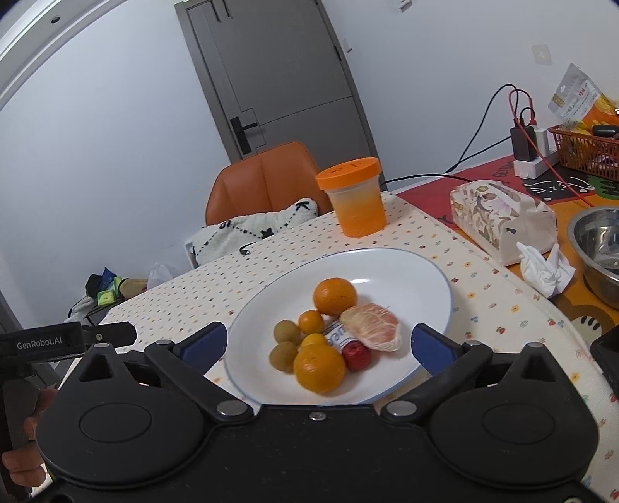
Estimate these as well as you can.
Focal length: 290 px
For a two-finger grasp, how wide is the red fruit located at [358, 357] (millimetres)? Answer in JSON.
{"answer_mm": 20}
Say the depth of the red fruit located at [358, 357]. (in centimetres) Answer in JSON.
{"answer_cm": 20.8}
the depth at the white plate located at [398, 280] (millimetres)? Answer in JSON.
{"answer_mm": 276}
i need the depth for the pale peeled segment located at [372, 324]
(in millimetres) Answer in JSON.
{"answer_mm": 224}
